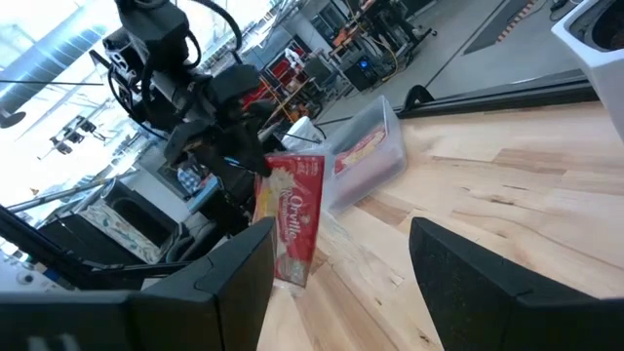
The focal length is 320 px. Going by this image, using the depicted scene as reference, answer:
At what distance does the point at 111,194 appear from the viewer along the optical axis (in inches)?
68.74

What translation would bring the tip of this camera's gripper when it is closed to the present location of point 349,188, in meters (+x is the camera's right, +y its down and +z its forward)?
(0.049, 0.002, 0.417)

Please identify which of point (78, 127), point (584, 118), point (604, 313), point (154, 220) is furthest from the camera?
point (78, 127)

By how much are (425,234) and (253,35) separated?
4.650 meters

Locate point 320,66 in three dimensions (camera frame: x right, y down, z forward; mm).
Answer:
(90, -1579, 4449)

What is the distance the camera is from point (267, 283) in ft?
0.306

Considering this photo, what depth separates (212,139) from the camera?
381 mm

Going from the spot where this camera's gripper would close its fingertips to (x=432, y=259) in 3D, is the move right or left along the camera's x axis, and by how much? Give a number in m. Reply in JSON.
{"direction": "right", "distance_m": 0.021}

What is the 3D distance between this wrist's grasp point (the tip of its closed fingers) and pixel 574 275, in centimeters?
20.7

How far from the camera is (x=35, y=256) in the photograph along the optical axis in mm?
624

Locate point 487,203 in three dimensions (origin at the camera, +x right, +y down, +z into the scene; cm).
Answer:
(18.0, 2.8, 32.1)

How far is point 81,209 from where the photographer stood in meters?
3.599

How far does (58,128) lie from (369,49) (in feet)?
12.873

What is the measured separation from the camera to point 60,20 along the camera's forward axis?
9.328 ft

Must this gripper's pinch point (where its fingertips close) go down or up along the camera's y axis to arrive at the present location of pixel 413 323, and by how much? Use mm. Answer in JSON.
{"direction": "down", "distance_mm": 113}

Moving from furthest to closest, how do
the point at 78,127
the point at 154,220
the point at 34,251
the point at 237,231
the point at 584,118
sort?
the point at 78,127, the point at 154,220, the point at 237,231, the point at 34,251, the point at 584,118

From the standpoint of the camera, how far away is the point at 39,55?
9.140 ft

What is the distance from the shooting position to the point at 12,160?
3232mm

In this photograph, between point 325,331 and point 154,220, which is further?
point 154,220

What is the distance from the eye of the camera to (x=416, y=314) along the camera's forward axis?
0.282 meters

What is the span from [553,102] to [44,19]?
3856 millimetres

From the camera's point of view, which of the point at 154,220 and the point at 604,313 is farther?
the point at 154,220

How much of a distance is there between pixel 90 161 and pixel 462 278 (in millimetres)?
4694

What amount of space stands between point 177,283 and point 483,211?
32.4cm

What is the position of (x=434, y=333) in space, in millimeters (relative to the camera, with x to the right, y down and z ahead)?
(100, 131, 256)

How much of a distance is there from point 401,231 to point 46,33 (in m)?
3.776

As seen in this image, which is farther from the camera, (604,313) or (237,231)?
(237,231)
